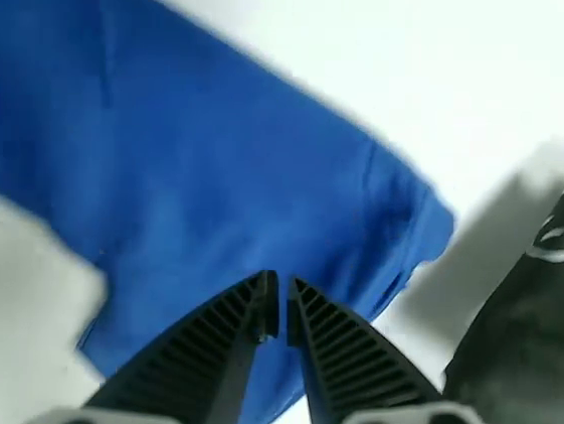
distance from the blue shirt seen at (172, 160) to the dark green shirt seen at (544, 352)? Reply in plain English.
20.9 cm or so.
Now find how far the spot at pixel (517, 417) is from the table seen at (474, 60). Reply in plain English.
Estimated: 18.8 cm.
Say the depth of the dark green shirt seen at (544, 352). Reply in plain English.
20.7 cm.
Tell me the distance from the viewpoint to the blue shirt seen at (172, 160). Reply in plain English.
I'd estimate 24.9 cm.
Quick one: depth of the table seen at (474, 60)? Reply in plain English.
It's about 25.7 cm away.
Guess how far the spot at pixel (55, 289) is from the lens. Reply in plain English.
That's 25.2 cm.
